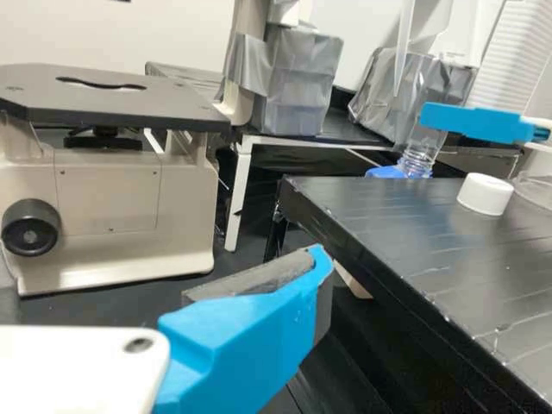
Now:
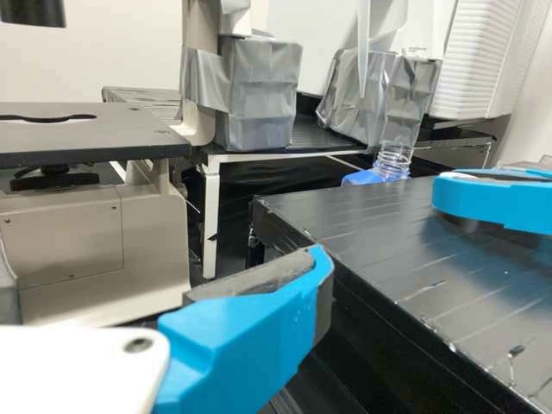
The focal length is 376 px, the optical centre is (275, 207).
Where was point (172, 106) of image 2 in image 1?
[211, 87]
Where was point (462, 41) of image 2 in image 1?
[501, 52]
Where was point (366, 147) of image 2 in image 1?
[392, 144]
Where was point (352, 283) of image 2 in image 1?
[365, 258]
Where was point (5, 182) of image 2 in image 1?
[60, 139]
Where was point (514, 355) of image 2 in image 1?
[500, 331]
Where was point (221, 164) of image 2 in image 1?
[253, 145]
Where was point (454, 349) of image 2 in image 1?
[447, 319]
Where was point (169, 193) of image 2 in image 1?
[204, 166]
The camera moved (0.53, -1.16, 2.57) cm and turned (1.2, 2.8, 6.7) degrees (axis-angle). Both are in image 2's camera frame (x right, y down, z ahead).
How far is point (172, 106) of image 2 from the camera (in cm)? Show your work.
In image 1: (211, 87)
Lens distortion: small
Corrected for the turn = (211, 87) rotated by (-1.2, -2.8, -6.7) degrees = (179, 104)
Shift in x = 179 - 172 = 7 px, too small to triangulate
Depth ≈ 64.8 cm
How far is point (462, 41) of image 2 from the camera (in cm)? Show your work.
In image 1: (501, 52)
Lens distortion: small
Corrected for the turn = (501, 52) rotated by (-1.2, -2.8, -6.7) degrees = (457, 42)
Shift in x = 457 - 462 = -5 px, too small to triangulate
Depth ≈ 49.9 cm
